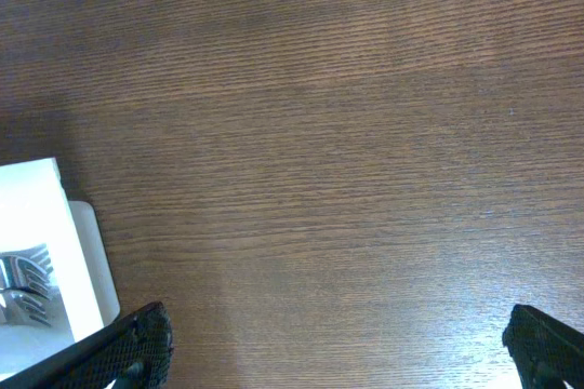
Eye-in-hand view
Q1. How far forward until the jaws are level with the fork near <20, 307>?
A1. About 10.7 cm.

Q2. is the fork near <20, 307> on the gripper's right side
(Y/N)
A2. N.

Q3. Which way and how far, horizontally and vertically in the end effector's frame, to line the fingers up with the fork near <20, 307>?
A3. Left: 21.3 cm, then down: 9.5 cm.

